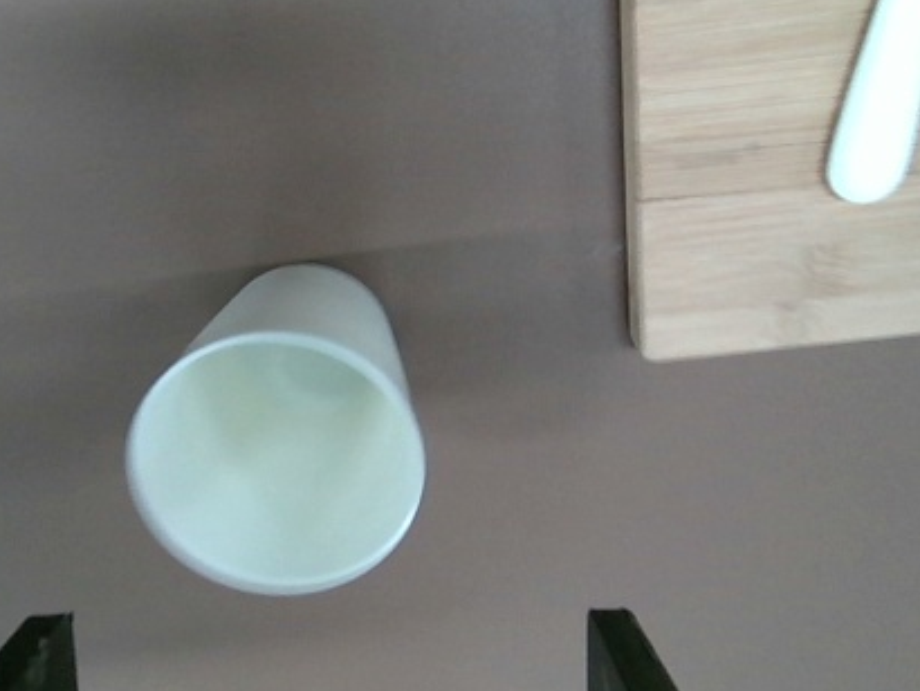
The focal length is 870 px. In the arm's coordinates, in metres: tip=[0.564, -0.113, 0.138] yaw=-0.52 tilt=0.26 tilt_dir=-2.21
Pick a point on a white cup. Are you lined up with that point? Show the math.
White cup: at (301, 384)
Spot straight below the gripper: (364, 332)
Error right in the picture ≈ -0.021 m
Error up in the picture ≈ -0.016 m
Picture right, in the arm's axes = (cos(yaw), sin(yaw)) = (cos(-0.52), sin(-0.52)) = (0.868, -0.497)
Picture up, in the arm's axes = (-sin(yaw), cos(yaw)) = (0.497, 0.868)
Move = error right * picture right + error up * picture up = -0.021 * (0.868, -0.497) + (-0.016) * (0.497, 0.868) = (-0.026, -0.003) m
Target = tip + move = (0.564, -0.113) + (-0.026, -0.003) = (0.538, -0.116) m
Distance to move = sqrt((-0.026)^2 + (-0.003)^2) = 0.026 m
Lined up (within 0.02 m)? 0.026 >= 0.02, so no
